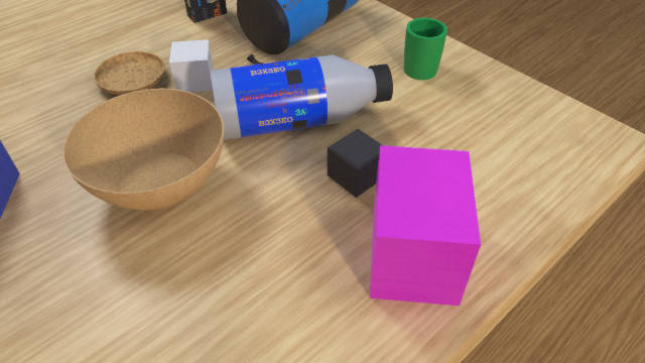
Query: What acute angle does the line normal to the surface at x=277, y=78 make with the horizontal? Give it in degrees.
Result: 69
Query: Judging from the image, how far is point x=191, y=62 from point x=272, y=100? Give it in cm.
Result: 10.0
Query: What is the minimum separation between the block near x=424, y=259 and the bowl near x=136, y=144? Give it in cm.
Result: 10.5
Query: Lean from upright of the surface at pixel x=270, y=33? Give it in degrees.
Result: 0
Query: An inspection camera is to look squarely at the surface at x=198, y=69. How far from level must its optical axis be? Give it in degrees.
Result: 0
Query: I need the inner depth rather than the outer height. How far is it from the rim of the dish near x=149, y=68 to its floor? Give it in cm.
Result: 0.8
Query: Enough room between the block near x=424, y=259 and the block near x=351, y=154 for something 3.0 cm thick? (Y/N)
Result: N
